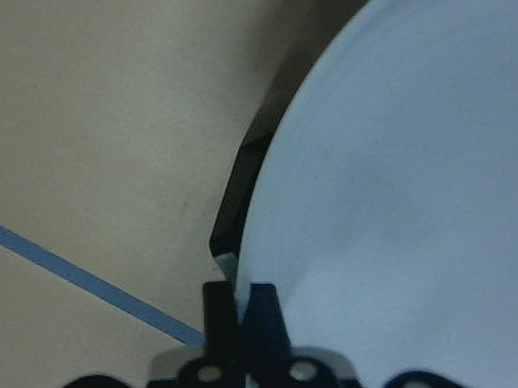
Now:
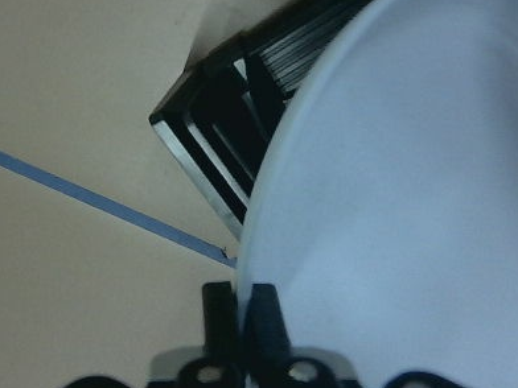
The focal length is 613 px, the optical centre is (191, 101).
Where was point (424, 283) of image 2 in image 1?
out of view
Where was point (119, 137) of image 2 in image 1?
[150, 216]
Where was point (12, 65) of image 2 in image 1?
[11, 106]
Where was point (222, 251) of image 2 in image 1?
hidden
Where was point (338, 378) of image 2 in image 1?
on the gripper
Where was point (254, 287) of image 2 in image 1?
on the gripper
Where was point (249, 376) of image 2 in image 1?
on the gripper
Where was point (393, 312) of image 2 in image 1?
out of view
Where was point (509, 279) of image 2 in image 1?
out of view
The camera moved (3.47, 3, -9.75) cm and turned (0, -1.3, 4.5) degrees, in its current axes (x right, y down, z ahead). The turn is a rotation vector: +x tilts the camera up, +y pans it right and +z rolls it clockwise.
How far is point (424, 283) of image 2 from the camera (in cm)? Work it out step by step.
In image 1: out of view, so can't triangulate
Depth ≈ 21.0 cm
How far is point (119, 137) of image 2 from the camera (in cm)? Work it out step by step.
In image 1: (150, 216)
Lens distortion: small
Without the rotation = (150, 216) rotated by (0, 1.3, -4.5) degrees = (173, 218)
Parallax in y = 218 - 137 = 81 px
Pixels from centre = 218 - 101 = 117 px
Depth = (focal length × move down - pixels from centre × move ahead) / parallax = (613 × 3 - 117 × (-9.75)) / 81 = (1839 - (-1140.75)) / 81 = 2979.75 / 81 = 36.8 cm
